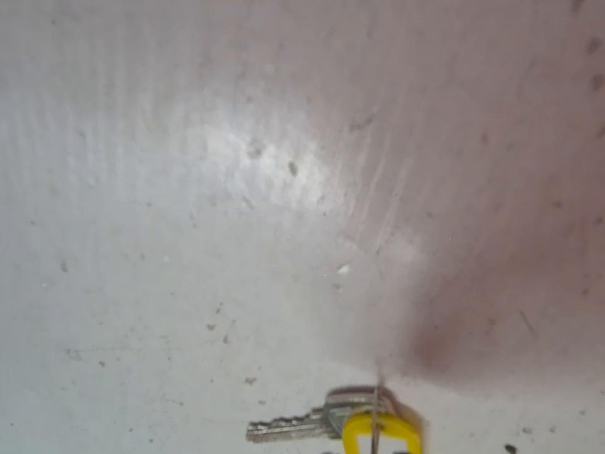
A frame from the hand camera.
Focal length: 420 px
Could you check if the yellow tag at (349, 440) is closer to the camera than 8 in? Yes
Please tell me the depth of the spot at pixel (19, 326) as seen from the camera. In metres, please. 0.134 m or so.
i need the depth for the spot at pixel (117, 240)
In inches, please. Roughly 4.0 in from the viewpoint.
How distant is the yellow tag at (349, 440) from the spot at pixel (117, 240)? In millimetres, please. Best guess: 80 mm.
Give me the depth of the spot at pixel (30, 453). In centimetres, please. Roughly 18.8 cm from the viewpoint.
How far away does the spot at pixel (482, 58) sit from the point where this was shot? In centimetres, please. Around 6.0 cm.
